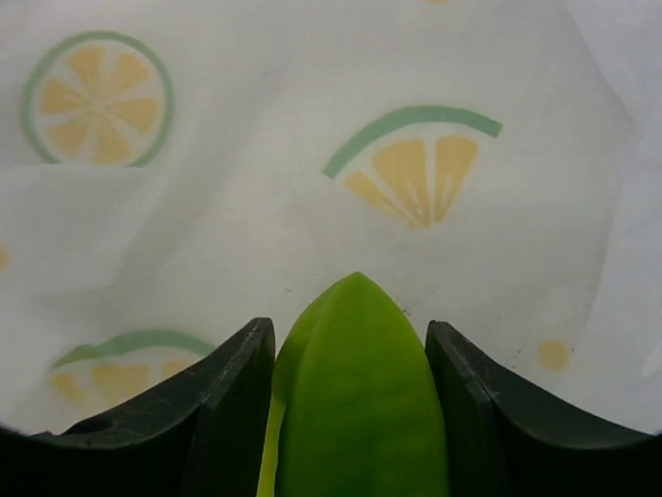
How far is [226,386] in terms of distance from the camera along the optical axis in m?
0.095

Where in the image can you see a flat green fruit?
(354, 445)

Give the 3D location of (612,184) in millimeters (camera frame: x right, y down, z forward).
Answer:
(109, -25, 196)

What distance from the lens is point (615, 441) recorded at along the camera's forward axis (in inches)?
2.41

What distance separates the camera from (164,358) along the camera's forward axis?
21.1 centimetres

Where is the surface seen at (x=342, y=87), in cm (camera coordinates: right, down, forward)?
(0.5, -6.9, 22.2)

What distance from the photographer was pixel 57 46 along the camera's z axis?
0.247 m

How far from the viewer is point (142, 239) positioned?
22.3cm

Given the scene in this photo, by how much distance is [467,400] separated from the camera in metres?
0.090

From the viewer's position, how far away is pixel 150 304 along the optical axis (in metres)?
0.217

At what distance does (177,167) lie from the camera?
0.227m

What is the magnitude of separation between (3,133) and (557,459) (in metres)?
0.272

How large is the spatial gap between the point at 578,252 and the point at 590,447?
0.548 feet

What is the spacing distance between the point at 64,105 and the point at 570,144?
22.2 cm

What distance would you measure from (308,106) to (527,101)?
9.1cm
